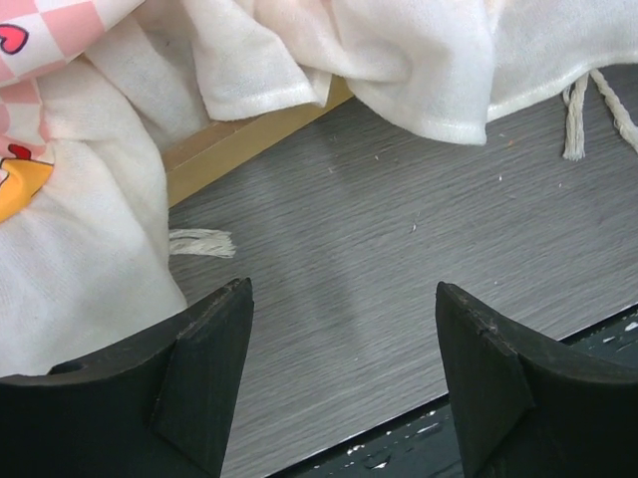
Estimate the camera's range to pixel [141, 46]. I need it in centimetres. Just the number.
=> 18.1
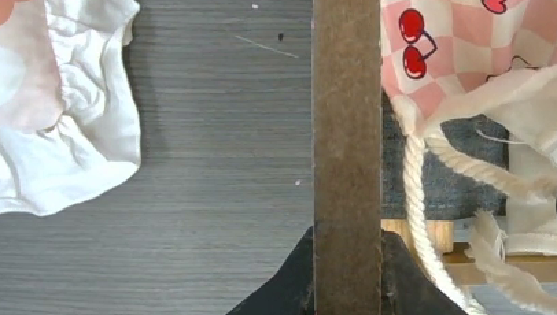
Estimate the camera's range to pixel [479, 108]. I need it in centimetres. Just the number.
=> 20.0
